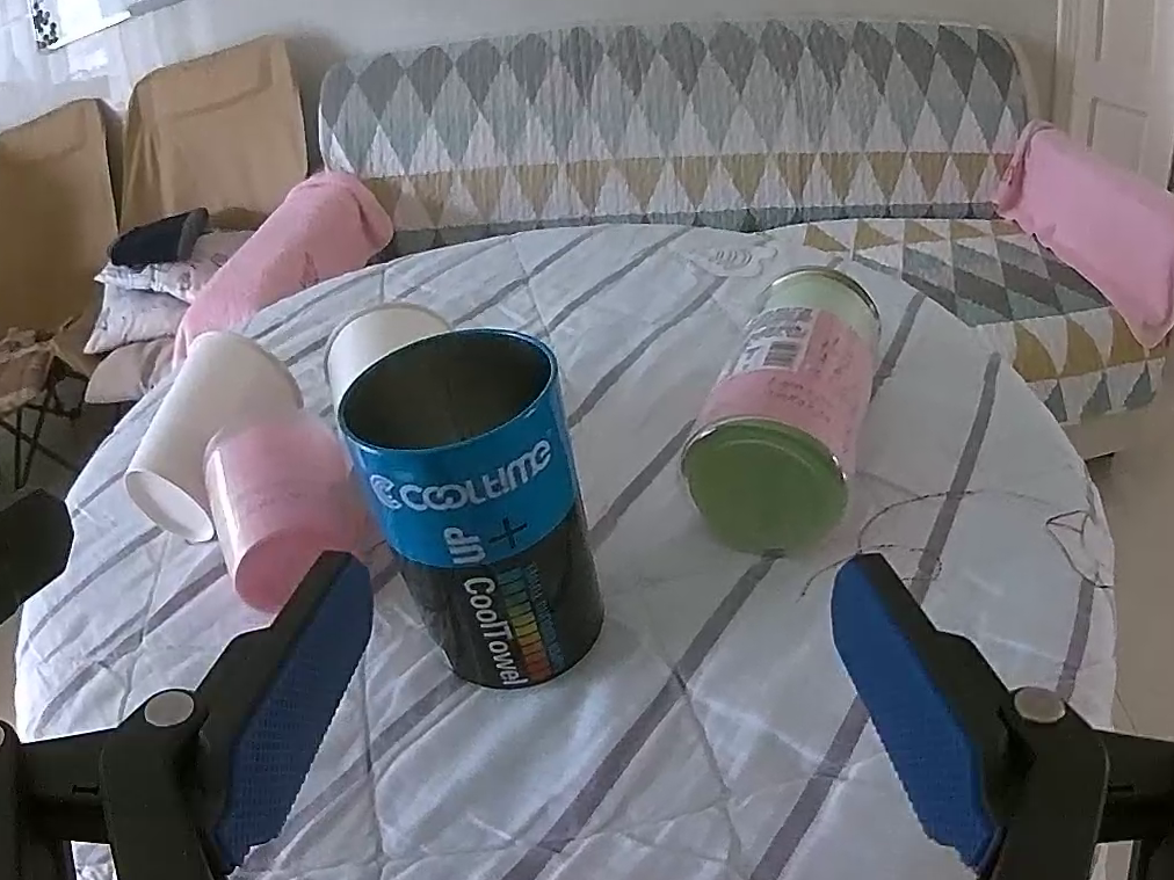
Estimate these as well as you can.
From where this photo was taken, how far away is the blue can? Round it. 18 centimeters
What's the minimum gripper opening that fits around the blue can? Round it. 6 centimeters
